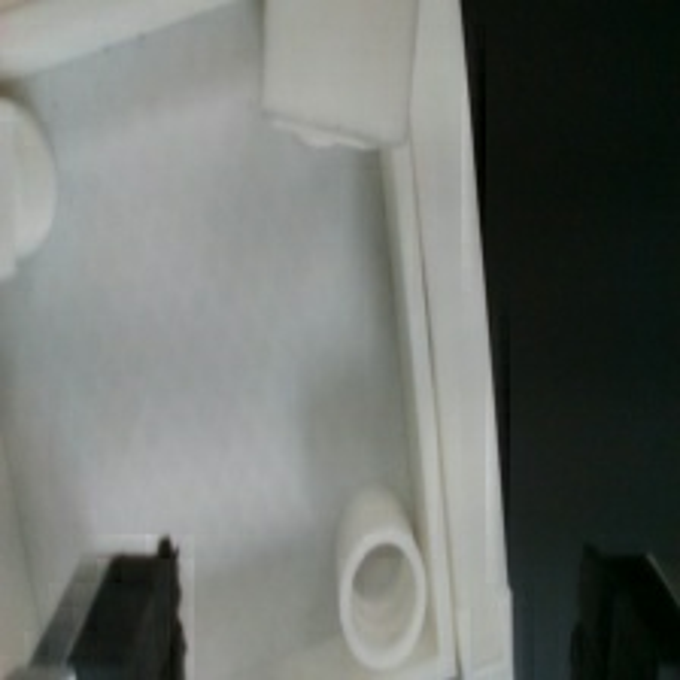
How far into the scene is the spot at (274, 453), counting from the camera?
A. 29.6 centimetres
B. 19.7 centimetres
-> B. 19.7 centimetres
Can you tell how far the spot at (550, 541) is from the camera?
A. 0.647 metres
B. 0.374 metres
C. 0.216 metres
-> C. 0.216 metres
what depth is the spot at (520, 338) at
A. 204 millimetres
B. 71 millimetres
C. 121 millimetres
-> A. 204 millimetres
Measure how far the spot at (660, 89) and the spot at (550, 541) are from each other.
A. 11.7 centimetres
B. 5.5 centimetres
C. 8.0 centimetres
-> A. 11.7 centimetres
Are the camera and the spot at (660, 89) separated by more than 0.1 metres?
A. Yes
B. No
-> A. Yes
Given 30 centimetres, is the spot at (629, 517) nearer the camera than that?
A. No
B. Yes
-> B. Yes
